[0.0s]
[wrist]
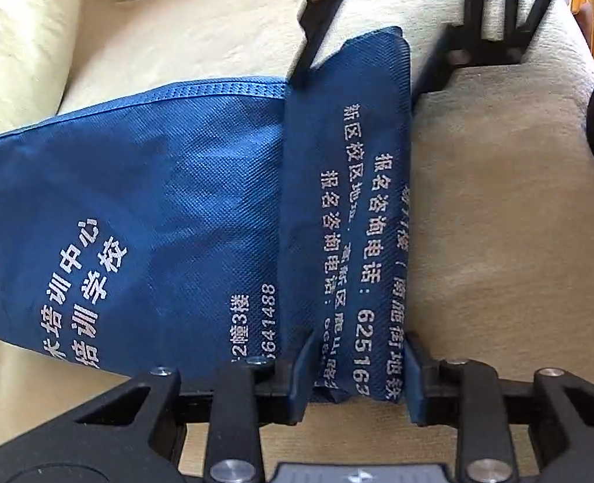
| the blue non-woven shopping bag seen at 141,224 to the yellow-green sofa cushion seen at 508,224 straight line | 0.174 m |
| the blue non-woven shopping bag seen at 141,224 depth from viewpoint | 0.204 m |
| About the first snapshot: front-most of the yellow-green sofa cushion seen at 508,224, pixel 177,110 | the yellow-green sofa cushion seen at 508,224 |
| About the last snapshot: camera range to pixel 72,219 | 0.214 m |
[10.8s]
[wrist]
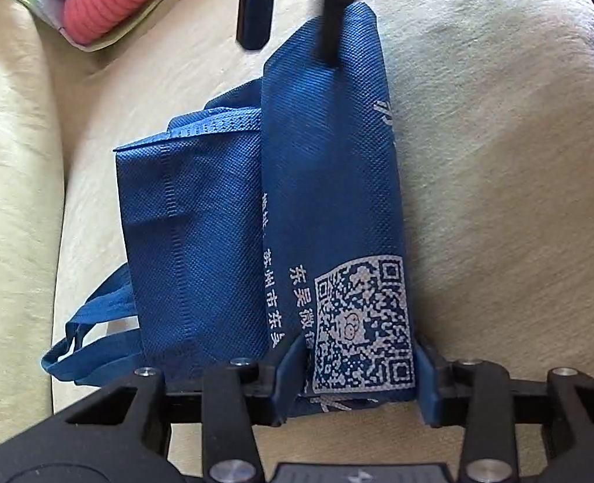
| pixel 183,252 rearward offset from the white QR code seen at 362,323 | 0.051 m |
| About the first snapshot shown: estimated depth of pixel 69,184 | 0.217 m |
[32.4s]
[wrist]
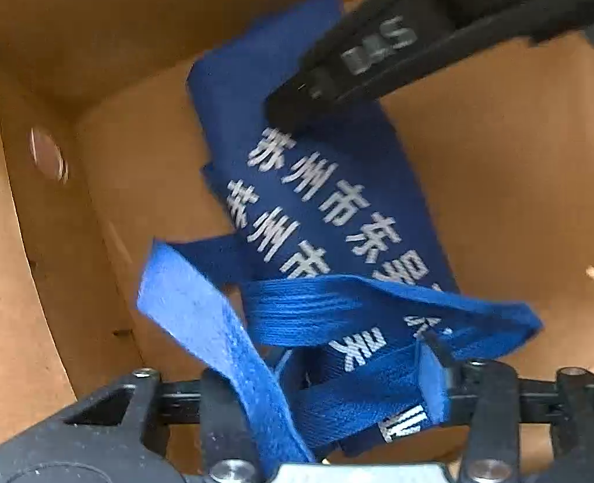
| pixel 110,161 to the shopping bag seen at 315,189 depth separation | 0.036 m |
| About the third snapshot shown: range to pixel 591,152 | 0.180 m |
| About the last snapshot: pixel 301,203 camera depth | 0.161 m |
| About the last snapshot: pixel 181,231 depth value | 0.191 m |
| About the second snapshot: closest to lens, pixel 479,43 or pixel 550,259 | pixel 550,259 |
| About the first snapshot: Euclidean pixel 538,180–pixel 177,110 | 0.180 m |
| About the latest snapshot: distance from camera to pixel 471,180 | 0.181 m |
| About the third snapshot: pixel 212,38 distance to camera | 0.183 m |
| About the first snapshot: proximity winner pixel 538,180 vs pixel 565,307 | pixel 565,307 |
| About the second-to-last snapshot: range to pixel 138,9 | 0.587 m |
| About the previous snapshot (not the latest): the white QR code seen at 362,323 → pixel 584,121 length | 0.118 m |
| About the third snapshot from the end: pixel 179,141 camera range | 0.207 m |
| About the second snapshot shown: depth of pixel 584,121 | 0.139 m |
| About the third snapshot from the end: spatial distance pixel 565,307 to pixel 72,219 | 0.243 m |
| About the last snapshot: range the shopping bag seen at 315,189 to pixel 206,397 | 0.093 m |
